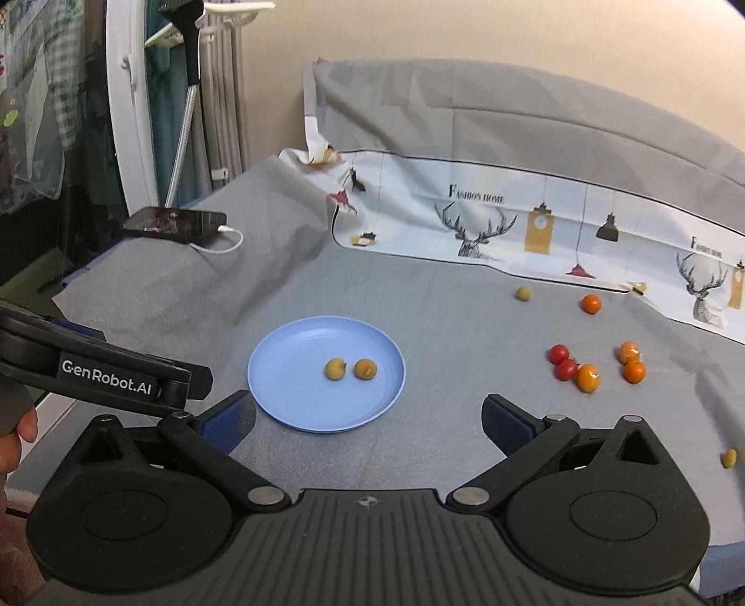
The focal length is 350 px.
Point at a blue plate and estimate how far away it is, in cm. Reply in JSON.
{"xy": [288, 383], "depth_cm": 43.0}
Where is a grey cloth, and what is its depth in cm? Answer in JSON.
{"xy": [497, 114], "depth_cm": 63.6}
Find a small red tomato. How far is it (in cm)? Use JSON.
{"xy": [557, 354], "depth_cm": 46.7}
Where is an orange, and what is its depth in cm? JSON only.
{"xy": [588, 377], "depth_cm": 41.8}
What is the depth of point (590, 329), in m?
0.531
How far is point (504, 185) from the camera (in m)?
0.694
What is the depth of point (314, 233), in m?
0.636
